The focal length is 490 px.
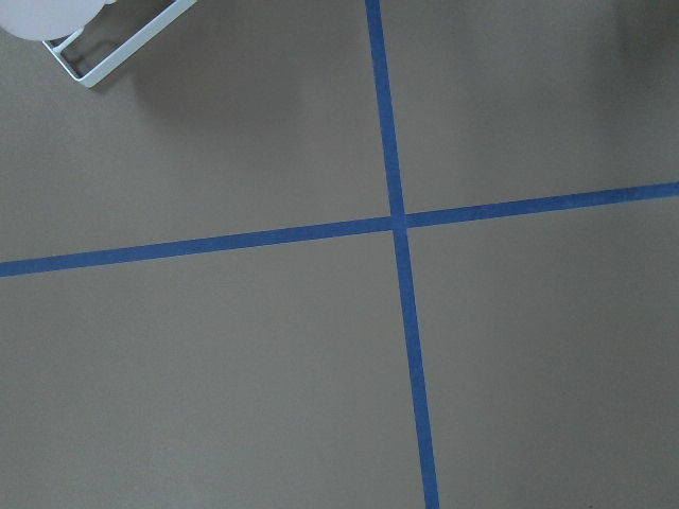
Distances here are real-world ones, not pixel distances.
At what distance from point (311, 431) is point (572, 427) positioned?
18.5 centimetres

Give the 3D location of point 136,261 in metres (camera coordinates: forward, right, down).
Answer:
(0.347, -0.143, 0.003)

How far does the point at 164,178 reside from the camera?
34.6cm

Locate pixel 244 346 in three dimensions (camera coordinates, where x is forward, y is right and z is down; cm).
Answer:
(34.8, -6.7, 6.3)

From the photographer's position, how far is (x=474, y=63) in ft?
1.13

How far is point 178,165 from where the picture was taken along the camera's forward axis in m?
0.35

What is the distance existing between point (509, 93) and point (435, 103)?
0.05m

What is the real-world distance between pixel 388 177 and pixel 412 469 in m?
0.21

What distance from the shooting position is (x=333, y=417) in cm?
34.9

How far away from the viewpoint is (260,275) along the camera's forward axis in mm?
347

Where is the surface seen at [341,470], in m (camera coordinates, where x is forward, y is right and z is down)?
(0.350, 0.001, 0.151)

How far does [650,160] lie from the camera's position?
0.34 metres

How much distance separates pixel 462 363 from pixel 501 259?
7.8 centimetres

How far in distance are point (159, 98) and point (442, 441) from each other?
0.31m

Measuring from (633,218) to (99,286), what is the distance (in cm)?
37.9

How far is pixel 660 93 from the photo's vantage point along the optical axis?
34.4cm

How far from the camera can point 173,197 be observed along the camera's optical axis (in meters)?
0.35

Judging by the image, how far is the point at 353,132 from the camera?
1.132ft
